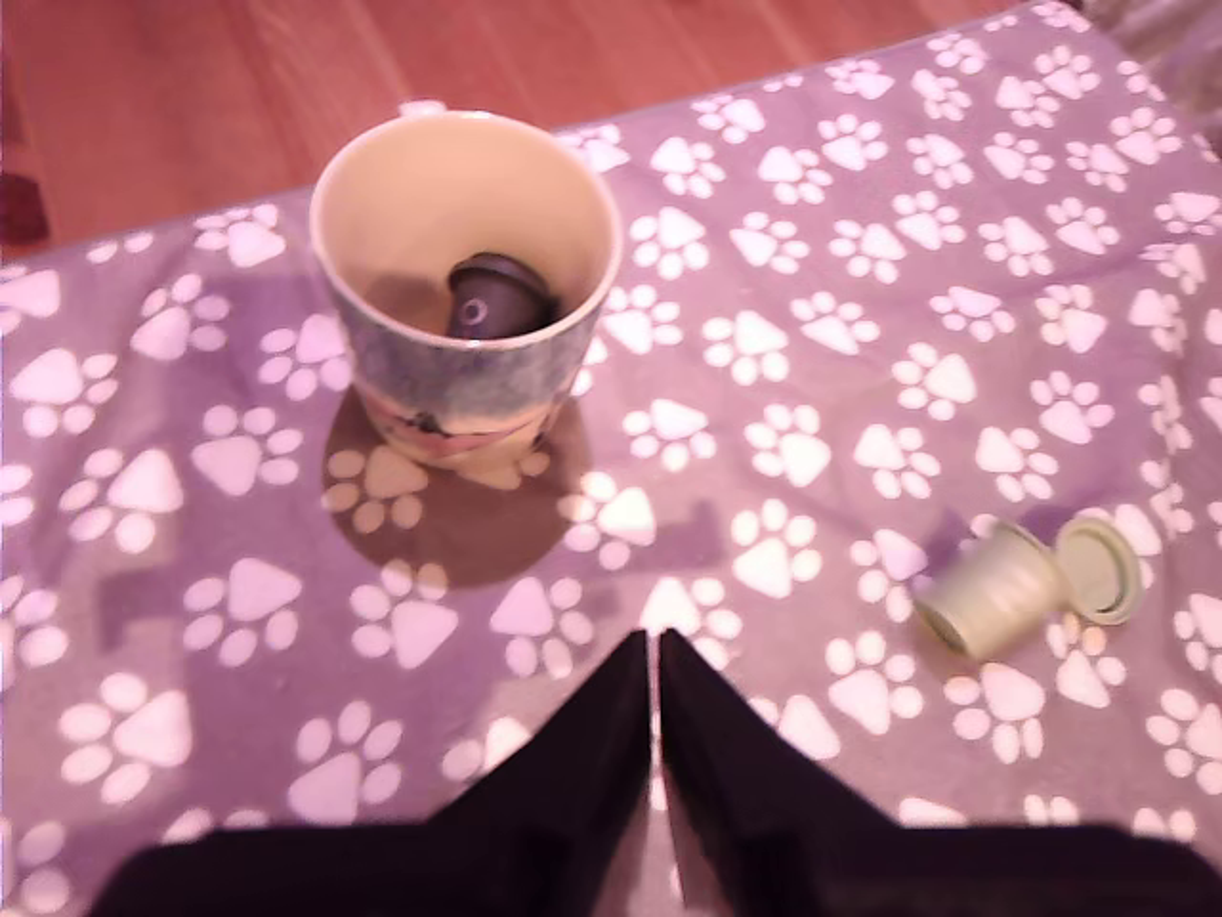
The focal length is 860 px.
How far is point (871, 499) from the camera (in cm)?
30.6
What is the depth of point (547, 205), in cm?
26.3
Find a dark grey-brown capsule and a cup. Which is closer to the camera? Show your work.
Dark grey-brown capsule: pixel (501, 295), depth ≈ 27.4 cm
Cup: pixel (449, 392), depth ≈ 23.4 cm
Depths: 23.4 < 27.4
Answer: cup
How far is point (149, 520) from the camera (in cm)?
25.5
